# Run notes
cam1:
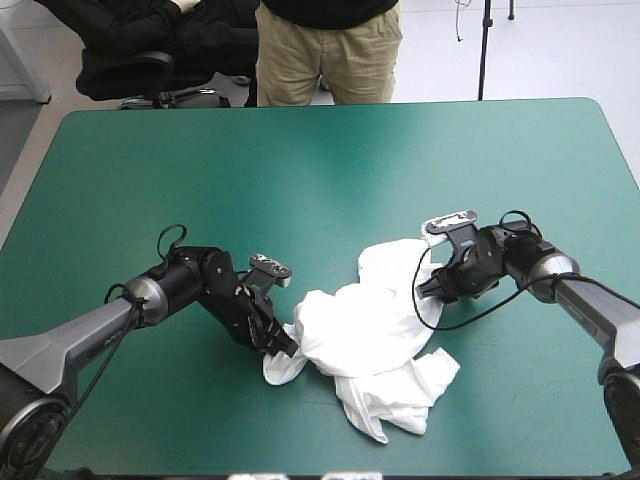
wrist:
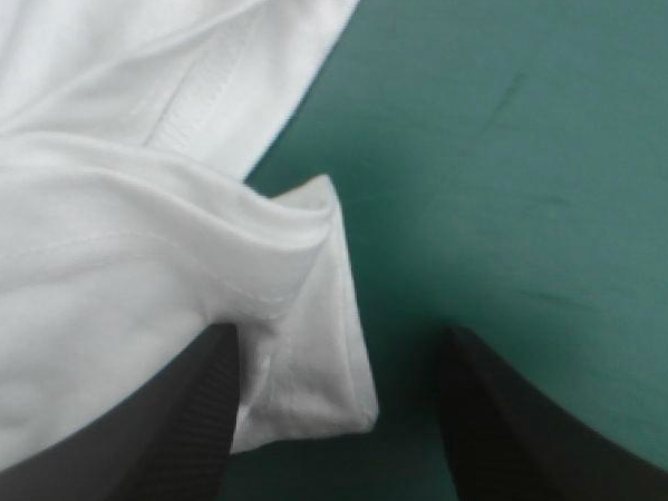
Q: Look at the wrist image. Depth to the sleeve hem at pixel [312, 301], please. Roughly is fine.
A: Approx. 123 mm.
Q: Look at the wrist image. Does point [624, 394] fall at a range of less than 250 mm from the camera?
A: Yes.
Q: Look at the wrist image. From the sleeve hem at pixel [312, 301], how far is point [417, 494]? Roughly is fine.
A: Approx. 52 mm.
